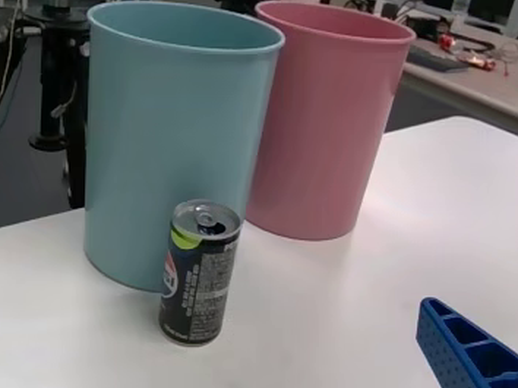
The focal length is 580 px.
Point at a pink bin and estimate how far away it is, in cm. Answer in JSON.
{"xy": [334, 91], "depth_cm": 53.9}
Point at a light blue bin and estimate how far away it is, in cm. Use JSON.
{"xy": [166, 104], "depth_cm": 42.6}
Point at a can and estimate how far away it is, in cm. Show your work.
Location: (199, 261)
Endpoints: (183, 342), (210, 202)
Apparent span = sqrt((210 - 183)^2 + (342 - 202)^2) = 143 px
Physical span: about 11.2 cm
Distance from the camera = focal length * physical span / apparent span = 580 * 11.2 / 143 = 45.4 cm
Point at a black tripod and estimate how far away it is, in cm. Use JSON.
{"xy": [63, 56], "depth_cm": 86.8}
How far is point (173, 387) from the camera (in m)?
0.409
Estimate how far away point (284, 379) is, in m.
0.428
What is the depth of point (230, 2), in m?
0.872
